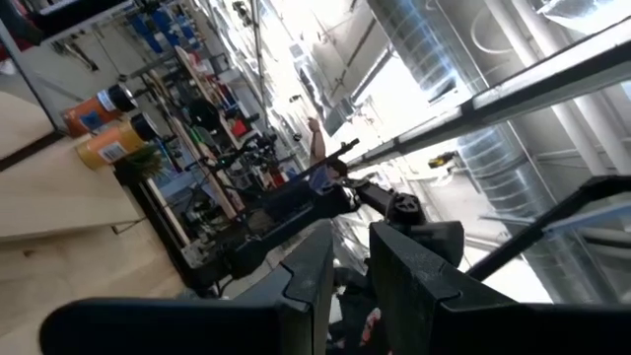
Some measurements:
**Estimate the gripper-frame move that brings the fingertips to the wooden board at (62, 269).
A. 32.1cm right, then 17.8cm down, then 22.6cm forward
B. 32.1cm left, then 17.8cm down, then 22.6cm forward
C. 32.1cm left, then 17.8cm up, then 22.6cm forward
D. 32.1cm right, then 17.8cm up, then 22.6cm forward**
B

